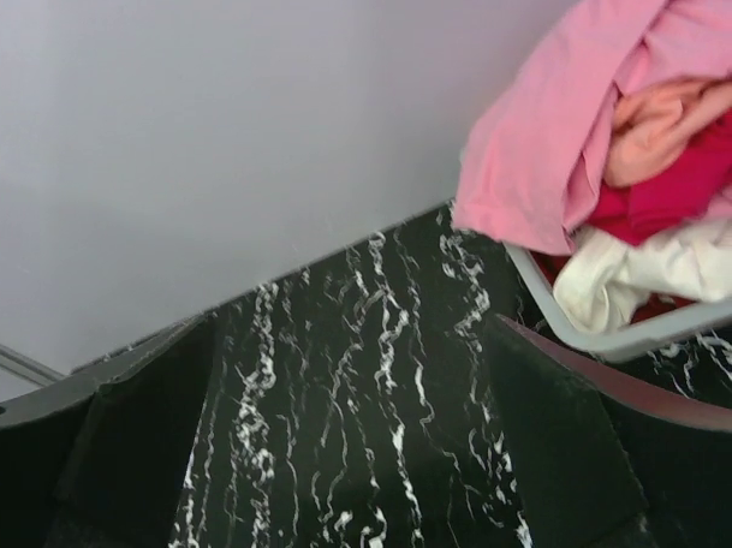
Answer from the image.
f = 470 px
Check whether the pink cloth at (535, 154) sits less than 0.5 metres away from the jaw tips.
yes
